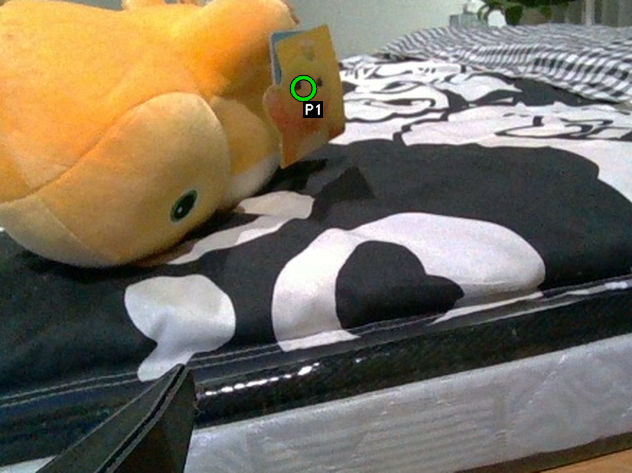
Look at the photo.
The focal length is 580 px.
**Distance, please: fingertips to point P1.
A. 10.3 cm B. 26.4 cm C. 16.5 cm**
B

